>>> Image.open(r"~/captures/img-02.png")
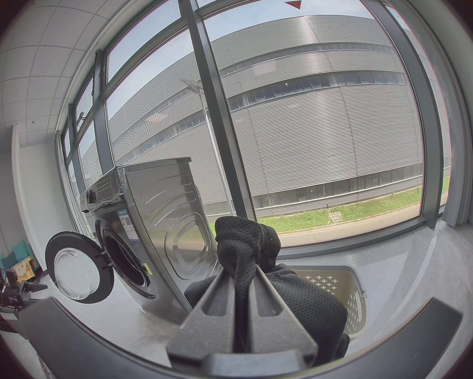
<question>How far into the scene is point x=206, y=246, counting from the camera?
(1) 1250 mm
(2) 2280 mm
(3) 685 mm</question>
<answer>3</answer>
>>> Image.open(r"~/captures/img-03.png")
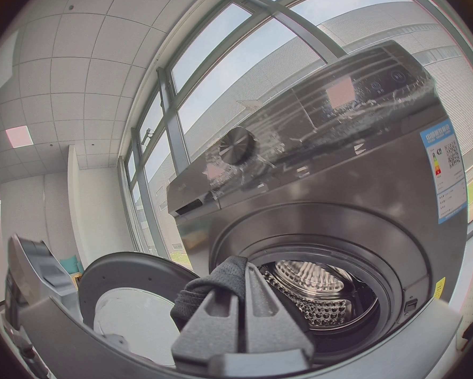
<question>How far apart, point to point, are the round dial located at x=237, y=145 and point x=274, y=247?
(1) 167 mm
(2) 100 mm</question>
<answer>1</answer>
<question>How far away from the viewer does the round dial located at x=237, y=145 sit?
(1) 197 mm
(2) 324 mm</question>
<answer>1</answer>
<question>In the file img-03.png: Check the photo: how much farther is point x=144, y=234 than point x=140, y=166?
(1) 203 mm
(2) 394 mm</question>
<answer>2</answer>
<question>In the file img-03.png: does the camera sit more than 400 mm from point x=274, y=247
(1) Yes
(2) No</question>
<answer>2</answer>
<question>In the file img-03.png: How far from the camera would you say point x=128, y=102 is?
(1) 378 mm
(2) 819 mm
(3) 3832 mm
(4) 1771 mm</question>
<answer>4</answer>
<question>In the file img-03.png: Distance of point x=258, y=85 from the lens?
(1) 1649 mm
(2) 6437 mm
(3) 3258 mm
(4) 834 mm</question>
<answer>4</answer>
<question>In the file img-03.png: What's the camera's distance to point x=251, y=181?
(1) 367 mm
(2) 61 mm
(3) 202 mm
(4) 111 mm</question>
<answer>3</answer>
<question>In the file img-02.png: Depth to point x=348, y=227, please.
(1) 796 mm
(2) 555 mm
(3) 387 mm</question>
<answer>1</answer>
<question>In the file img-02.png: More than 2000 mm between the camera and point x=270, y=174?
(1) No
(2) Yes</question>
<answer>1</answer>
